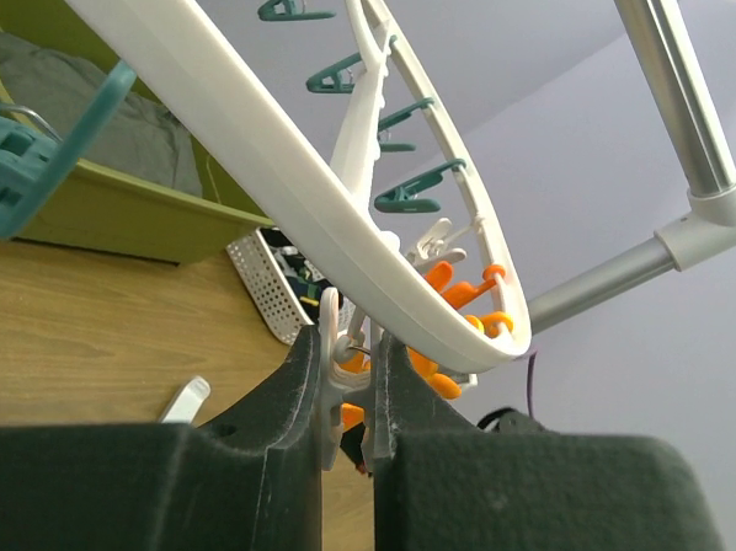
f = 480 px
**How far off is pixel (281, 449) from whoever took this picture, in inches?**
2.5

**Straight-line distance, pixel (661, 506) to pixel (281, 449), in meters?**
0.045

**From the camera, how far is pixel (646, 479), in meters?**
0.032

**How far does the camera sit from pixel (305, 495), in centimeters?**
7.9

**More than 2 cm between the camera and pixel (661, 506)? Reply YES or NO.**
YES

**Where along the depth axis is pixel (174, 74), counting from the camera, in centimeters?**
8.5

